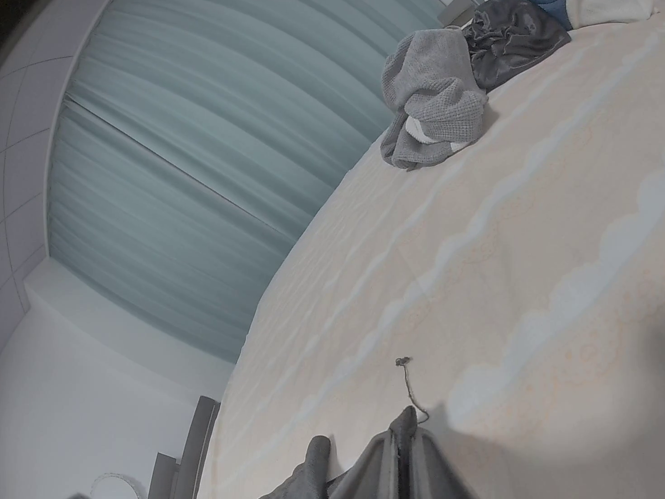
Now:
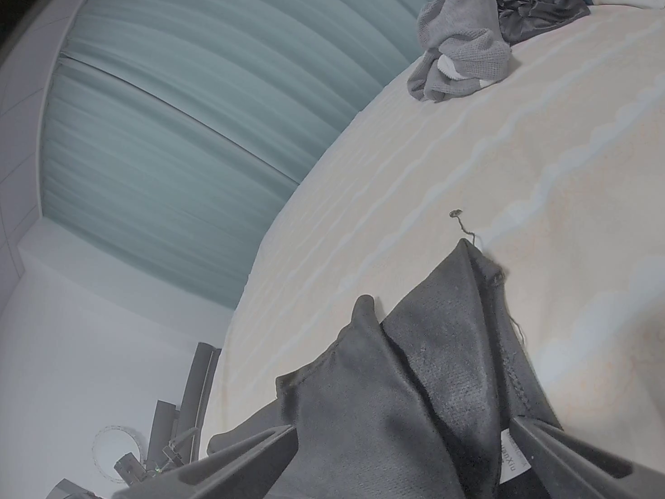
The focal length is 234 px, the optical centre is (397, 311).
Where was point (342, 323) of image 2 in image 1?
[298, 459]
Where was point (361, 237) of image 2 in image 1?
[323, 349]
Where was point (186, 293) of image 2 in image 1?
[188, 346]
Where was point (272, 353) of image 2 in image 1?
[250, 449]
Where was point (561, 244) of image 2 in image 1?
[533, 463]
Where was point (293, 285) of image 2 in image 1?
[271, 376]
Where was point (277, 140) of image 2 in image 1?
[273, 199]
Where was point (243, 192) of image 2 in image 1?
[242, 249]
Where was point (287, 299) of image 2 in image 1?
[265, 390]
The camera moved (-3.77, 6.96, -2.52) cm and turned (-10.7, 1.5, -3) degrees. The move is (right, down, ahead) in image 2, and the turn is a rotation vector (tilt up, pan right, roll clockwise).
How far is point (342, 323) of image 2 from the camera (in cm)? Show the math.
In image 1: (298, 459)
Lens distortion: too large to triangulate
Depth by eye: about 20.0 cm
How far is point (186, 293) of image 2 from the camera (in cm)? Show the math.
In image 1: (188, 346)
Lens distortion: too large to triangulate
Depth by eye: about 186.5 cm
